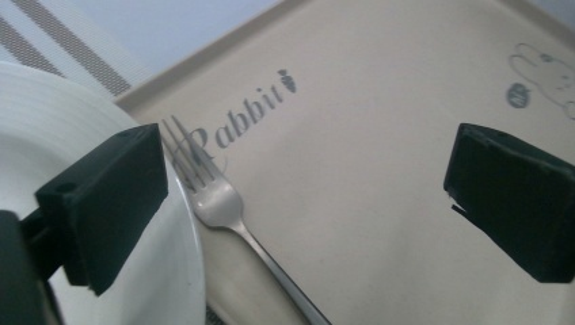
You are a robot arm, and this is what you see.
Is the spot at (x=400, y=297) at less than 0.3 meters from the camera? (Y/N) Y
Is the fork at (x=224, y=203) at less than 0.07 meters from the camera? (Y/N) N
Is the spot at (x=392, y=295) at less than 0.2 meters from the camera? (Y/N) Y
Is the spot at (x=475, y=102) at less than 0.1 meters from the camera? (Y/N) N
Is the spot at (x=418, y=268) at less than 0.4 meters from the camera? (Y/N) Y
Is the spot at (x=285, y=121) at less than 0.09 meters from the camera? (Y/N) N
